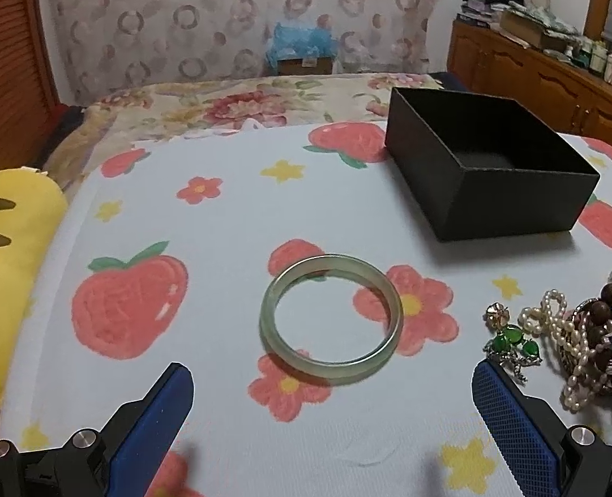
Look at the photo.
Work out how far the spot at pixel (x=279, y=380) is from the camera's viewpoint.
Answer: Close to 0.150 m.
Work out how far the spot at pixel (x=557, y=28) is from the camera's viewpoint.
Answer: Close to 1.073 m.
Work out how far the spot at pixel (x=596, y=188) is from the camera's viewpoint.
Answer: Close to 0.266 m.
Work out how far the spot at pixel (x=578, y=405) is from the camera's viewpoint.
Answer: Close to 0.124 m.
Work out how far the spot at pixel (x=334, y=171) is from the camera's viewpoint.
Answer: Close to 0.266 m.
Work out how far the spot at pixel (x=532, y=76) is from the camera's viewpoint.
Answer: Close to 1.286 m.
